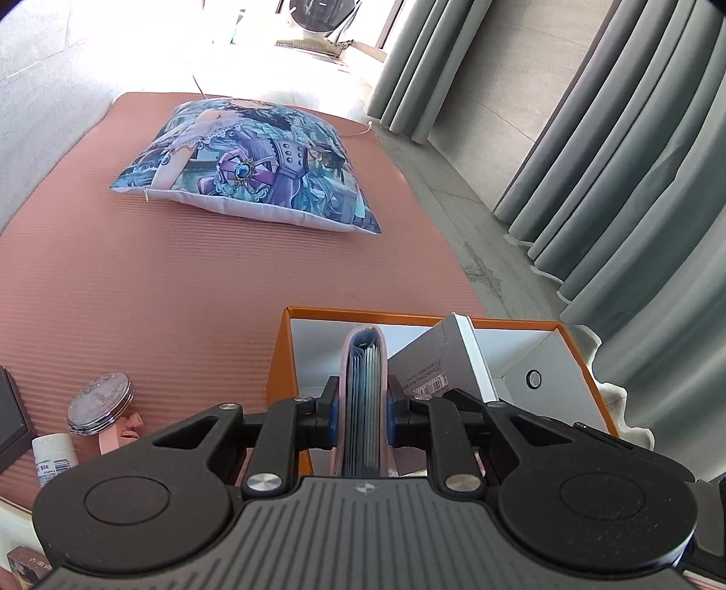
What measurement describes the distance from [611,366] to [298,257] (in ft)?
1.763

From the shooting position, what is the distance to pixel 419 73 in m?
0.832

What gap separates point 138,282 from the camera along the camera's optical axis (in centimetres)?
31.6

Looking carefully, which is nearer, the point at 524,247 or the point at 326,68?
the point at 524,247

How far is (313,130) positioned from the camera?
0.461 m

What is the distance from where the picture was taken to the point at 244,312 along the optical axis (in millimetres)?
345

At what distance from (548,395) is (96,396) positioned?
1.463 ft

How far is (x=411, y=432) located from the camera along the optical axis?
97mm

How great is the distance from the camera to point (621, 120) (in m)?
0.443

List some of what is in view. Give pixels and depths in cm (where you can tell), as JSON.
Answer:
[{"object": "pink fabric-covered wallet-style booklet", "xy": [363, 386], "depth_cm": 12.5}, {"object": "salmon-pink ribbed mat", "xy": [136, 295], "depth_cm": 30.5}, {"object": "round silver compact", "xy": [100, 404], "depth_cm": 19.0}, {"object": "barcode label", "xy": [432, 385]}, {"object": "small white bottle", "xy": [55, 459]}]

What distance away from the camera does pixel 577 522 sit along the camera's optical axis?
0.042m

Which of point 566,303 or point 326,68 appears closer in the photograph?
point 566,303

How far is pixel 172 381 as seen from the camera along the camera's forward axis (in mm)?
266

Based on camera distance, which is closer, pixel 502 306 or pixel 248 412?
pixel 248 412

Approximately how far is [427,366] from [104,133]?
761 millimetres

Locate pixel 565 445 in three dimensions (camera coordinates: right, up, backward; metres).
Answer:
(0.047, -0.033, -0.064)

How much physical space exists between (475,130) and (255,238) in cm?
77.4

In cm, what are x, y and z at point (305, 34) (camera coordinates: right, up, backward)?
(-49.3, 222.8, -212.7)
